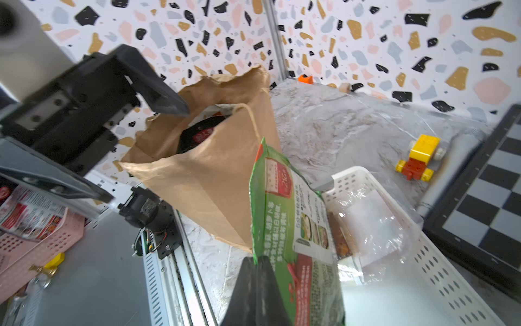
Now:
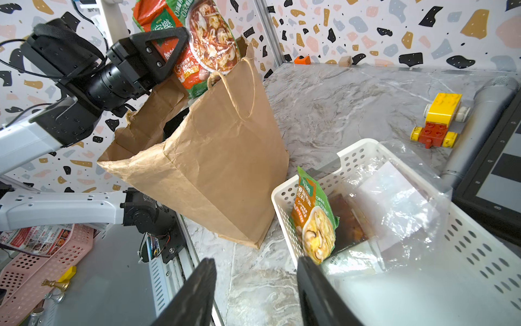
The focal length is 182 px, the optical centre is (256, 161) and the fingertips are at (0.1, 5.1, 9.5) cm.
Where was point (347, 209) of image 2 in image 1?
[336, 227]
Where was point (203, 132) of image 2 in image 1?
[223, 150]
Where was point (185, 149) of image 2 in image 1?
[206, 162]
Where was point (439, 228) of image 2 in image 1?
[411, 252]
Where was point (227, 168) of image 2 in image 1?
[238, 180]
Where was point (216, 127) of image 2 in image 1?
[234, 146]
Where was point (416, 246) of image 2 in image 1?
[391, 265]
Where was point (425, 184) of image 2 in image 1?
[403, 213]
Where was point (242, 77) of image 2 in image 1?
[260, 104]
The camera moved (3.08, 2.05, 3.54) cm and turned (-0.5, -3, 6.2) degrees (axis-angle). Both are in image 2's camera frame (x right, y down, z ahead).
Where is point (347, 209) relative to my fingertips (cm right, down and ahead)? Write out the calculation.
In image 1: (336, 227)
Lens distortion: small
Without the rotation = (336, 227) rotated by (0.5, 3, -6.2) degrees = (354, 217)
Disparity in y = 217 − 209 = 8 px, too small to triangulate
Depth by eye ≈ 30.3 cm
Right of the camera ≈ 15.1 cm
Down from the camera ≈ 7.4 cm
Offset = (right, down, depth) − fingertips = (15.1, 7.4, 30.3) − (0.1, 5.1, 9.5) = (15.0, 2.3, 20.8) cm
Between the fingers? no
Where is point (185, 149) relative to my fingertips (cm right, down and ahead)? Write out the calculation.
In image 1: (206, 162)
Lens distortion: small
Without the rotation = (206, 162) rotated by (0.5, 3, -6.2) degrees = (216, 165)
Disparity in x = 216 − 185 = 31 px
Pixels from centre = 216 − 256 = -40 px
Depth = (focal length × move right − pixels from centre × move ahead) ÷ disparity = (182 × 3.08 − (-40) × 3.54) ÷ 31 = (560.56 − (-141.6)) ÷ 31 = 702.16 ÷ 31 = 22.7 cm
Right of the camera = (x − centre x) × depth ÷ focal length = (185 − 256) × 22.7 ÷ 182 = -8.9 cm
Down from the camera = (y − centre y) × depth ÷ focal length = (149 − 161) × 22.7 ÷ 182 = -1.5 cm
Offset = (right, down, depth) − fingertips = (-8.9, -1.5, 22.7) − (0.1, 5.1, 9.5) = (-9.0, -6.6, 13.2) cm
Between the fingers? no
